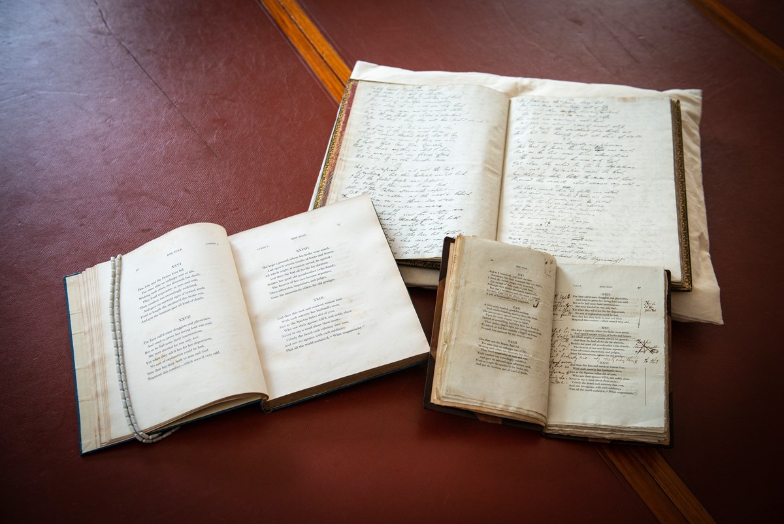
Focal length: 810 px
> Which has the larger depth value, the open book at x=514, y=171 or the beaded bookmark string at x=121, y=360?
open book
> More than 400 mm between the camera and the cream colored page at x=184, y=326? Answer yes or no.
yes
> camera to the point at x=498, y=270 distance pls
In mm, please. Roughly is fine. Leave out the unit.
969
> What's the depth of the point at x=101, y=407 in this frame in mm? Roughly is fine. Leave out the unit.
934
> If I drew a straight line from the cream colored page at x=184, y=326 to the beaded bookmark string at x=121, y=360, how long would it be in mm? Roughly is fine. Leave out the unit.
84
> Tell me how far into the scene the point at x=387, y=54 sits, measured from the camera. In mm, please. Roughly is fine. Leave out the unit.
1268
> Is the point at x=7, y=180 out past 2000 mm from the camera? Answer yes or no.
no
